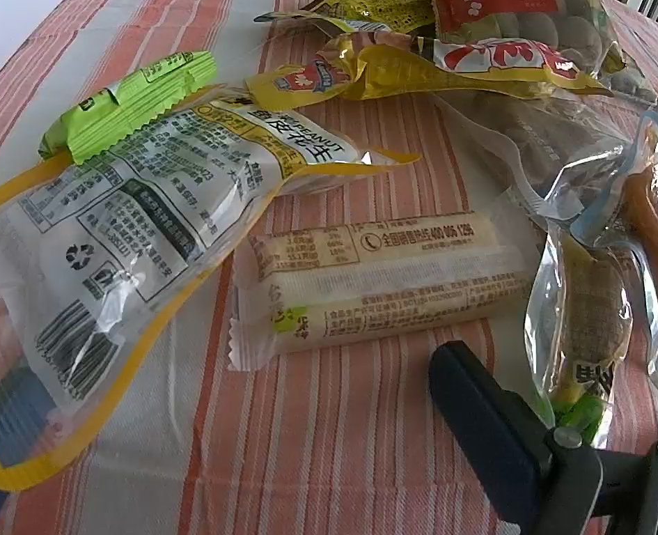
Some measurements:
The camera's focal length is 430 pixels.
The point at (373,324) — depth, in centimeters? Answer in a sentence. The z-distance from the camera to the point at (373,324) is 11.4 cm.
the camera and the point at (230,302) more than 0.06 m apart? yes
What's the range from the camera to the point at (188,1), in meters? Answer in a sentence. The estimated depth of the point at (188,1) from the camera is 0.210 m.
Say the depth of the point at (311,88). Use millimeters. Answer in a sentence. Relative to the camera, the point at (311,88) sits at a depth of 139 mm.
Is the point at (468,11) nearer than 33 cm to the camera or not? yes
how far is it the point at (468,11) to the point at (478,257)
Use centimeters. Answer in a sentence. The distance from the point at (468,11) to the point at (478,257) is 14.3 cm.
